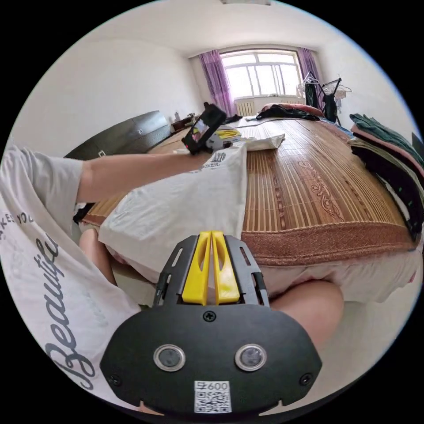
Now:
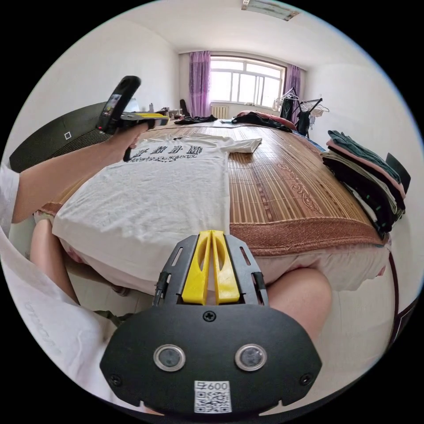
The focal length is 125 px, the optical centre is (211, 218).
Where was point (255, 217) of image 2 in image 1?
[269, 225]
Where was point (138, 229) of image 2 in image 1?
[167, 238]
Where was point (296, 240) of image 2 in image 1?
[306, 250]
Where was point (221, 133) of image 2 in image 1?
[246, 133]
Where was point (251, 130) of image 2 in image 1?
[276, 124]
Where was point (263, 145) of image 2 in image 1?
[287, 140]
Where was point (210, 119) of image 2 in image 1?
[235, 118]
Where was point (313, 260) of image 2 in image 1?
[327, 273]
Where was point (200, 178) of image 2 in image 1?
[221, 188]
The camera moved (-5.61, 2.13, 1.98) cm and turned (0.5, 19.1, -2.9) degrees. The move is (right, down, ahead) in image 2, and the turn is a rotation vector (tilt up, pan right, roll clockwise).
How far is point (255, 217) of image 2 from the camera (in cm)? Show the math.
In image 1: (269, 225)
Lens distortion: small
With the camera's turn undone = (269, 225) rotated by (-0.5, -19.1, 2.9) degrees = (223, 227)
Shift in x = 223 - 255 = -32 px
Pixels from centre = 223 - 211 = 12 px
Depth = (focal length * move right - pixels from centre * move ahead) / shift = (125 * (-5.61) - 12 * 1.98) / (-32) = (-701.25 - 23.76) / (-32) = -725.01 / (-32) = 22.7 cm
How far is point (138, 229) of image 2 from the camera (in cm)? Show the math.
In image 1: (167, 238)
Lens distortion: too large to triangulate
Depth ~ 21.5 cm
